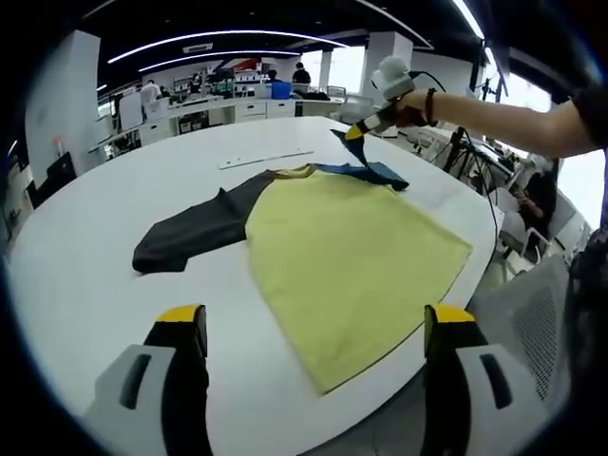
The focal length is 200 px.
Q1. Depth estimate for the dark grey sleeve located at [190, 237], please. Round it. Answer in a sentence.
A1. From where the picture was taken, the dark grey sleeve located at [190, 237] is about 27 centimeters away.

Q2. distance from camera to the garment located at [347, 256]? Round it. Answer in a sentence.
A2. The z-distance from the camera to the garment located at [347, 256] is 28 centimeters.

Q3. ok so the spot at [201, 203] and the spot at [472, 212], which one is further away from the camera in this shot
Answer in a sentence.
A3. In this photo, of the spot at [201, 203] and the spot at [472, 212], the more distant one is the spot at [472, 212].

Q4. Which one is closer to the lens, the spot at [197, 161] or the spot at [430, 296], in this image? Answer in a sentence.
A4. Of the spot at [197, 161] and the spot at [430, 296], the camera is closer to the spot at [430, 296].

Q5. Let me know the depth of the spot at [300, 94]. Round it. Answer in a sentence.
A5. From where the picture was taken, the spot at [300, 94] is about 235 centimeters away.

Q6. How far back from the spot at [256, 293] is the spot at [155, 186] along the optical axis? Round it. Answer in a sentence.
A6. Along the viewing axis, the spot at [155, 186] lies beyond the spot at [256, 293] by 17 centimeters.

